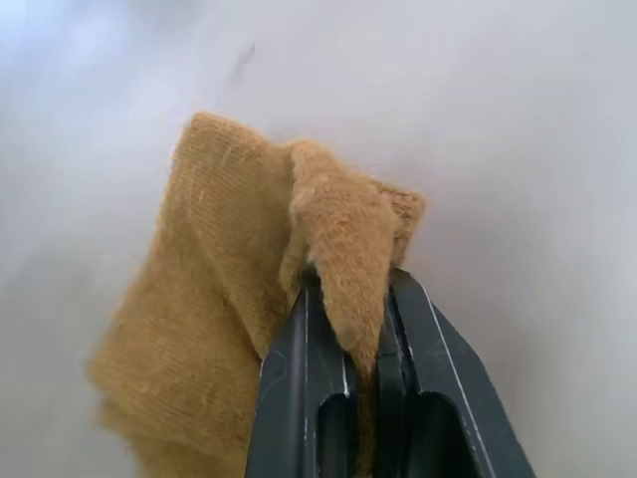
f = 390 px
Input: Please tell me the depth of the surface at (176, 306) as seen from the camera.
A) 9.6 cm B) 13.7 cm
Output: A
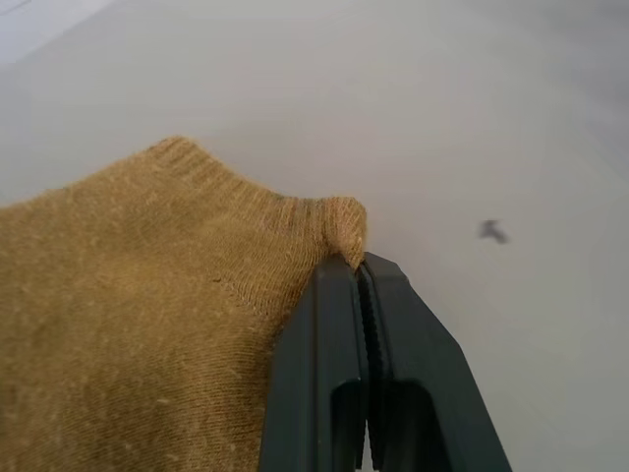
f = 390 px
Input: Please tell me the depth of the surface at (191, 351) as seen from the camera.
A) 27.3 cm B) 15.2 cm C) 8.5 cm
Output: C
